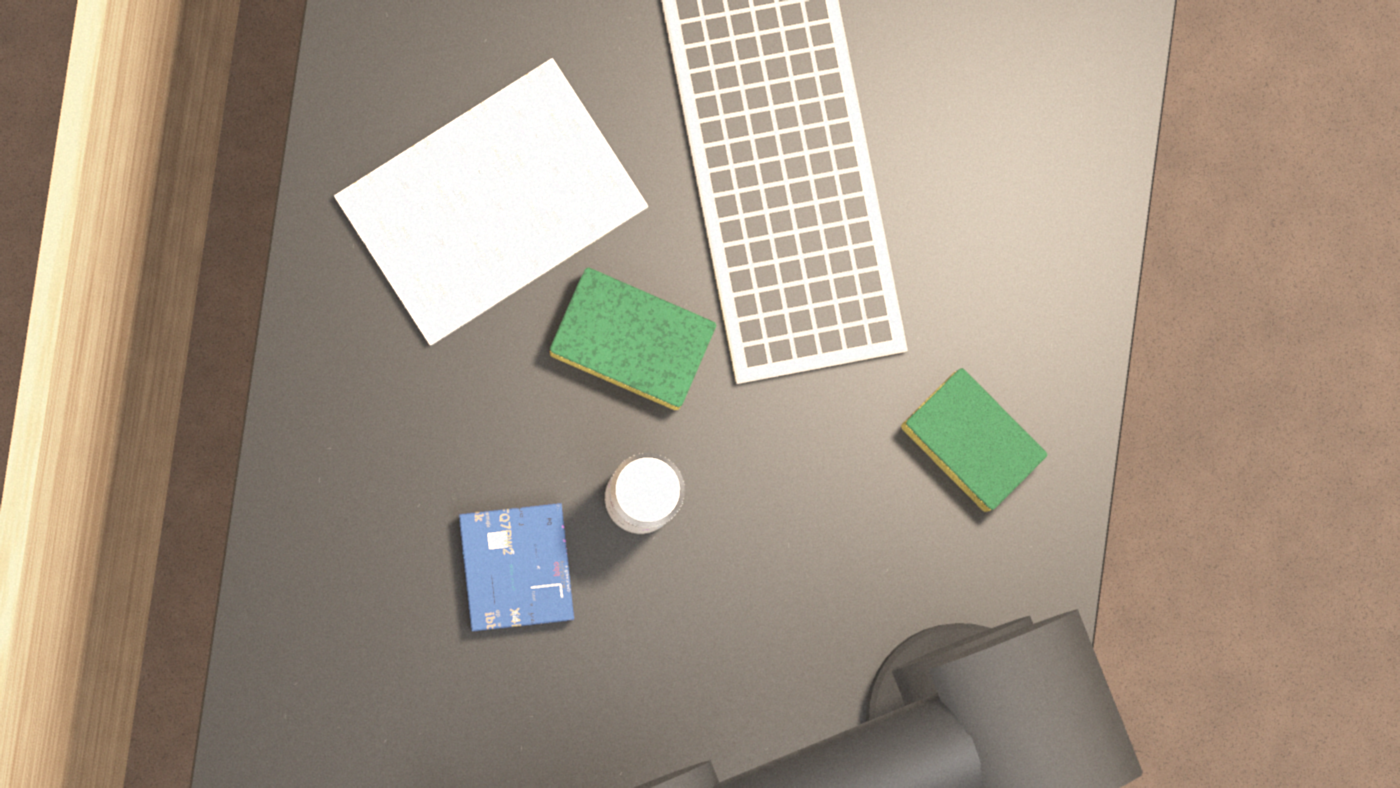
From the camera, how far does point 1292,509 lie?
3.72 metres

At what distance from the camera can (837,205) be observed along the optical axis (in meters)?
2.87

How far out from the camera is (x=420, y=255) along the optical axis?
2855mm

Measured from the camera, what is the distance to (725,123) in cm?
287.1

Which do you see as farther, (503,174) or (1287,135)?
(1287,135)

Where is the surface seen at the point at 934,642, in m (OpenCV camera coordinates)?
(0.173, 0.183, 2.832)

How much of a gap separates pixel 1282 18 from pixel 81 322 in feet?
4.72

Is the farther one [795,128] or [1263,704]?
[1263,704]

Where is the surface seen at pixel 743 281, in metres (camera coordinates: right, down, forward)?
(0.032, -0.084, 2.862)

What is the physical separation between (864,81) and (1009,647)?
2.039 feet

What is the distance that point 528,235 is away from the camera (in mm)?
2860

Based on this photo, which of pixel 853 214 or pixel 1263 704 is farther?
pixel 1263 704

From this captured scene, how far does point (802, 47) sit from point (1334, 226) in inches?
40.37

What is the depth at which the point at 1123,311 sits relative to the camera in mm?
2893

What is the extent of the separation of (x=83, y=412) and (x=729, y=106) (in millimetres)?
537

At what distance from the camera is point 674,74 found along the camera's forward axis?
2.89 m

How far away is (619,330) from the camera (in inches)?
111.54

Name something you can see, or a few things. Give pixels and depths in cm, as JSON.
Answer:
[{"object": "sponge", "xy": [632, 338], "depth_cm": 283.3}]
